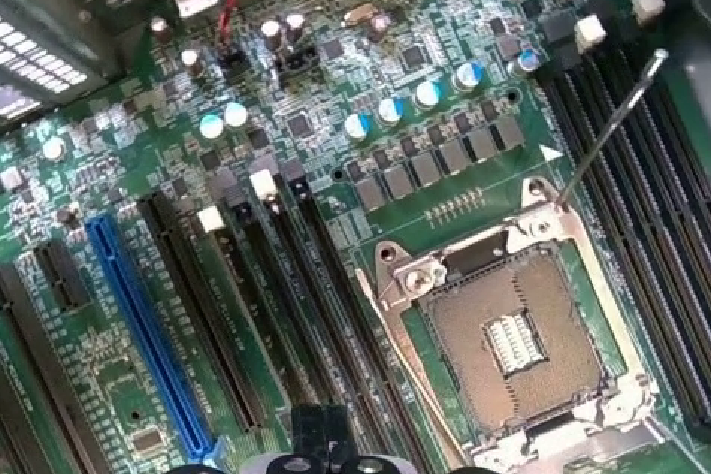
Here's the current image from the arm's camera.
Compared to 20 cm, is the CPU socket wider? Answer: No.
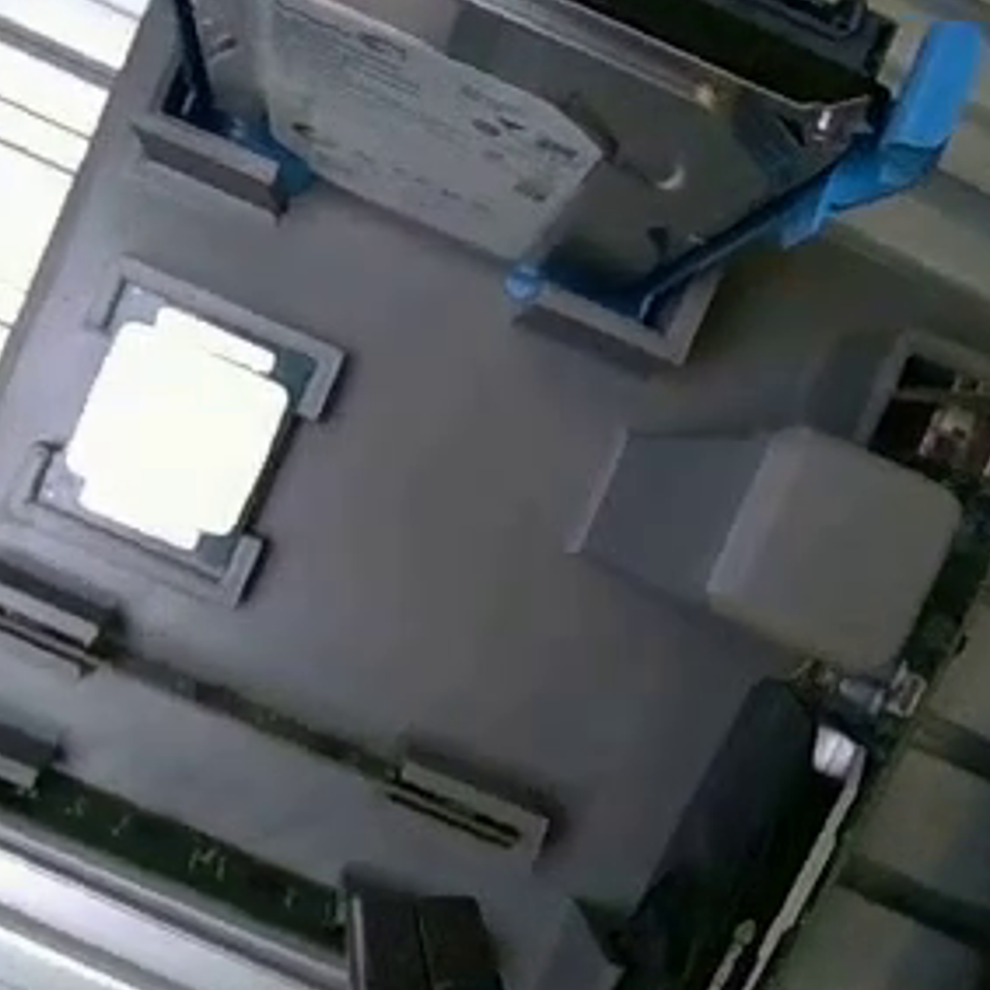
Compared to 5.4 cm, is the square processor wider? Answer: No.
